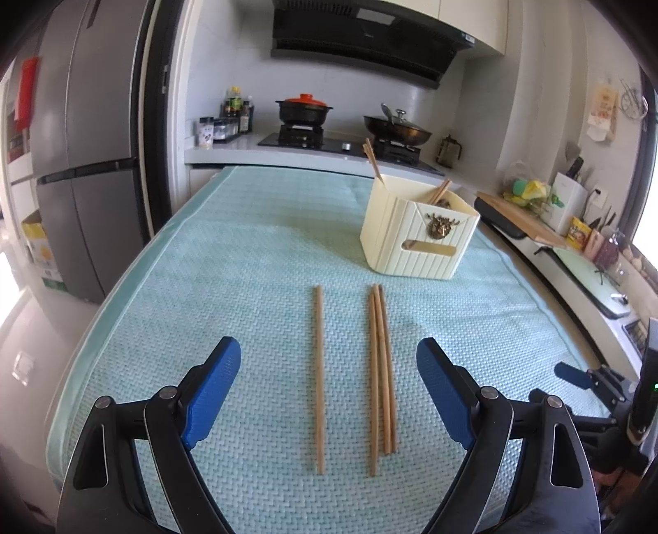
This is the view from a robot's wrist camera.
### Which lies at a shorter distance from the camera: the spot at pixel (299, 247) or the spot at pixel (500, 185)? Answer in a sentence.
I'd say the spot at pixel (299, 247).

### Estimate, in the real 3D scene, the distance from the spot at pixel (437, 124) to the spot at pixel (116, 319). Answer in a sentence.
The distance is about 159.9 centimetres.

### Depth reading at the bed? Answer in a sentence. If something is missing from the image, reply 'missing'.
missing

